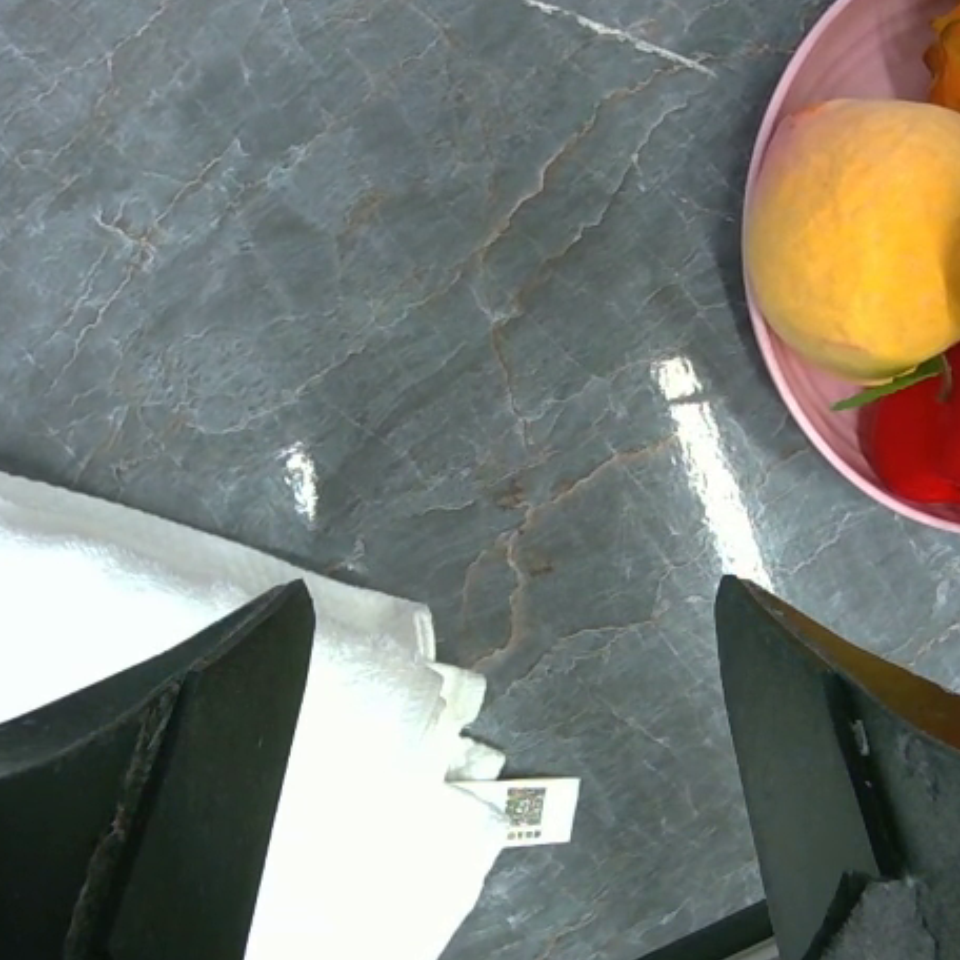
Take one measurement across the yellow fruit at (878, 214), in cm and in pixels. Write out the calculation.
Actual size ~ 7.2 cm
Opposite edges: (823, 366), (919, 103)
Apparent size = sqrt((919 - 823)**2 + (366 - 103)**2) = 280 px
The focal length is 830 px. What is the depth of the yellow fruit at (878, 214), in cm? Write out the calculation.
Distance = focal length * actual size / apparent size = 830 * 7.2 / 280 = 21.3 cm
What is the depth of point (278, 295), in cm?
26.5
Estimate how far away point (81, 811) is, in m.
0.071
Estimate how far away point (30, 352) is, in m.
0.257
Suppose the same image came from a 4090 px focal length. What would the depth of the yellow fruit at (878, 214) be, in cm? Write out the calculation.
Distance = focal length * actual size / apparent size = 4090 * 7.2 / 280 = 105.2 cm
